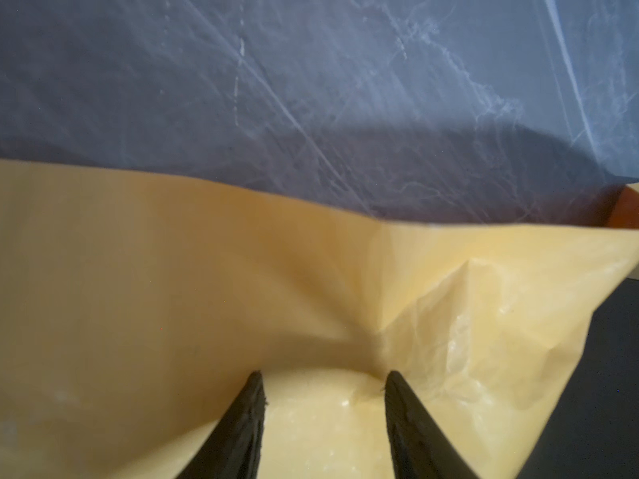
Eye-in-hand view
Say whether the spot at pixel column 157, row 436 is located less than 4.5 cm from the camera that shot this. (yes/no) No
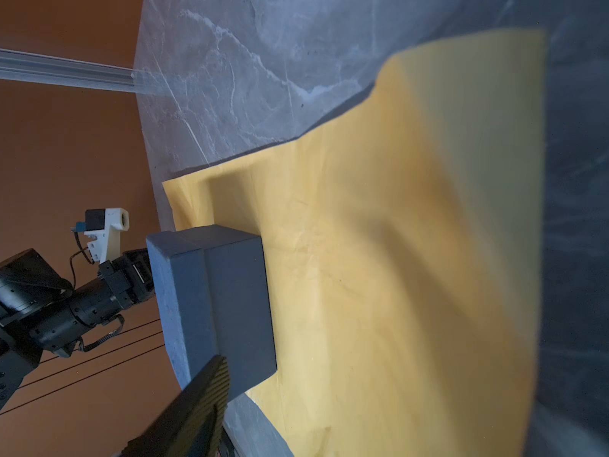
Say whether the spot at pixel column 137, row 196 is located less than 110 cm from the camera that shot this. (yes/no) Yes
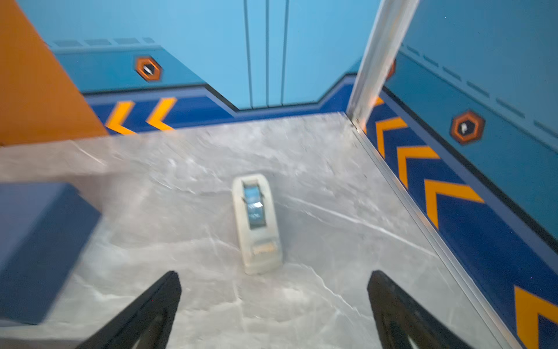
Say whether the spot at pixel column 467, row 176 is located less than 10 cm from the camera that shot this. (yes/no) No
